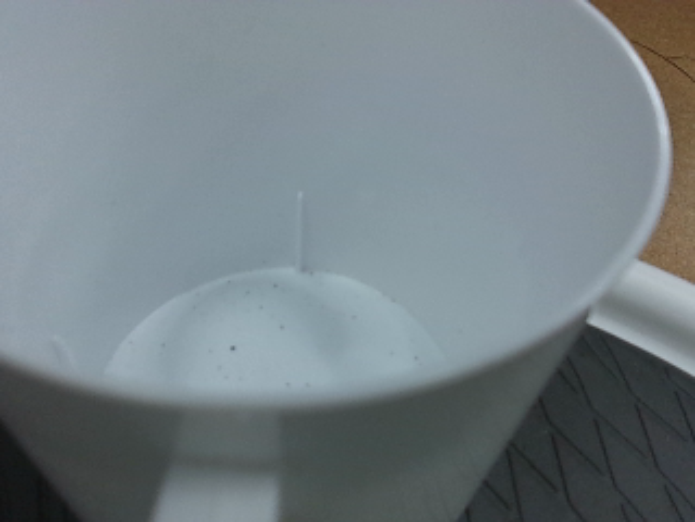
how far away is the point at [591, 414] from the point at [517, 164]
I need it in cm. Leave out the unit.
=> 6.6
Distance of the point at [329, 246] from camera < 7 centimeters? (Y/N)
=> N
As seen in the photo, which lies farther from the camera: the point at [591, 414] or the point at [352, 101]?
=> point at [591, 414]
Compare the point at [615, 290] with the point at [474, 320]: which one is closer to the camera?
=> point at [474, 320]
